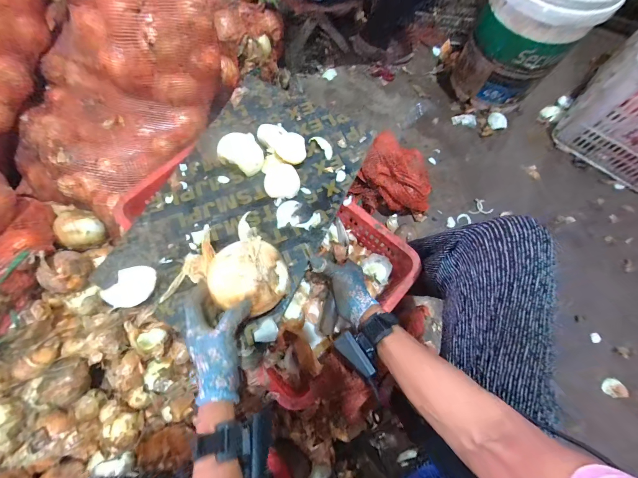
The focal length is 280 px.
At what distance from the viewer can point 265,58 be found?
0.906 metres

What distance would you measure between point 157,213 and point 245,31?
0.614 metres

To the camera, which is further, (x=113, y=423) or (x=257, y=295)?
(x=113, y=423)

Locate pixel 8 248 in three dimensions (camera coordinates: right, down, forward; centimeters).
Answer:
(-59.3, 1.8, 54.1)

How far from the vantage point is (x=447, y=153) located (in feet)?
3.101

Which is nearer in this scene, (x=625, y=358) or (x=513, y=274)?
(x=513, y=274)

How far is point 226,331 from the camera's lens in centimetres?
35.7

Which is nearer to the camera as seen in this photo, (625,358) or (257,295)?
(257,295)

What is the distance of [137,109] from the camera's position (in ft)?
2.303

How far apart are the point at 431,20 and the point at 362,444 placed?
139.5cm

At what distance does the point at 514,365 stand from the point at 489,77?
944mm

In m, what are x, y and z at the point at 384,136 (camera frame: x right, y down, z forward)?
(0.189, -0.294, 0.813)

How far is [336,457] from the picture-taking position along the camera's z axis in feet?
2.088

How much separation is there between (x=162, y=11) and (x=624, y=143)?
4.263 ft

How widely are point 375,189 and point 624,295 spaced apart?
810 mm

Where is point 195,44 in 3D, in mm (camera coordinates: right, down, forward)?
(-295, -464, 677)

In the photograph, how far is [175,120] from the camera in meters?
0.728

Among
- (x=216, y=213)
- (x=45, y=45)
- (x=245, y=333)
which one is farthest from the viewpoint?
(x=45, y=45)

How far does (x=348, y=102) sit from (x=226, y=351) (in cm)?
95.4

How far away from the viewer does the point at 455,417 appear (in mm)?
311

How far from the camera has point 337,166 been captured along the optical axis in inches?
22.83

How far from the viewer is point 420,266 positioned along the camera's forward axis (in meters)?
0.521

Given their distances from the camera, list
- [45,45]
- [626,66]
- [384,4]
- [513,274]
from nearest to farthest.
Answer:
[513,274], [45,45], [626,66], [384,4]
